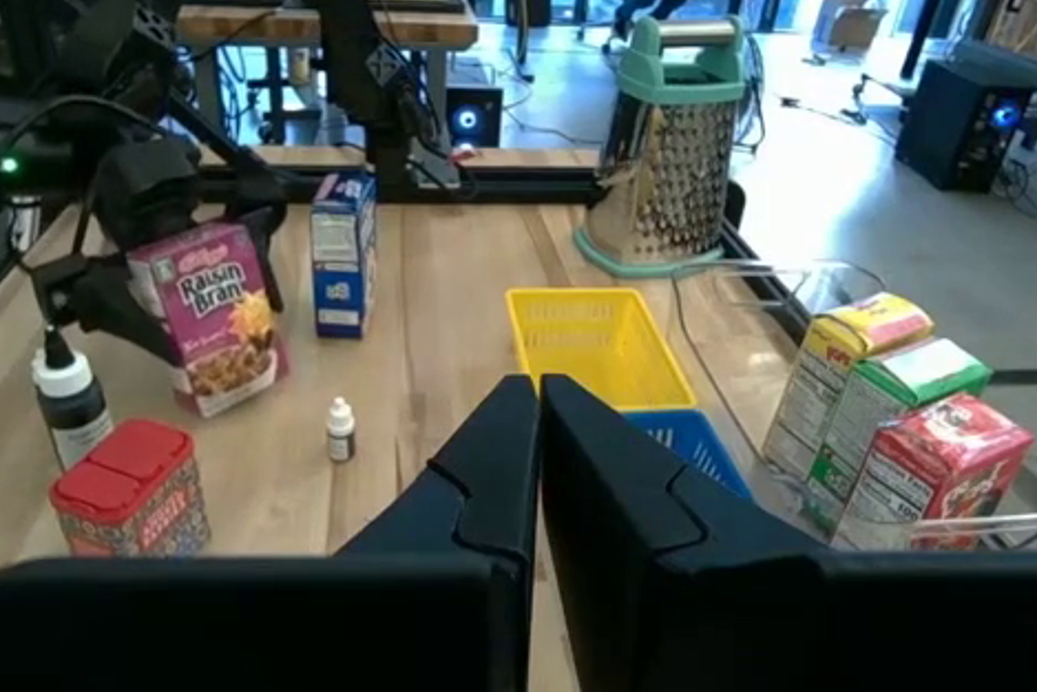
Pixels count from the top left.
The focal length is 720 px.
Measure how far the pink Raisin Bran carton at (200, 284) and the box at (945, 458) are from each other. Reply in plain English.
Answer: As the crow flies, the pink Raisin Bran carton at (200, 284) to the box at (945, 458) is 445 millimetres.
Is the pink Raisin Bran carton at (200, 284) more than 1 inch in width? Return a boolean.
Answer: true
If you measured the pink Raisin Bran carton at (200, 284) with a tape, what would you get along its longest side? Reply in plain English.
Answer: The estimated length of the pink Raisin Bran carton at (200, 284) is 127 millimetres.
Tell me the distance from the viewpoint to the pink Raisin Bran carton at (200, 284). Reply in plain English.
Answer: The pink Raisin Bran carton at (200, 284) is at a depth of 484 millimetres.
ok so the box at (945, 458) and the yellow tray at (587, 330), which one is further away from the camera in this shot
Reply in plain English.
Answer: Out of the box at (945, 458) and the yellow tray at (587, 330), the one further from the camera is the yellow tray.
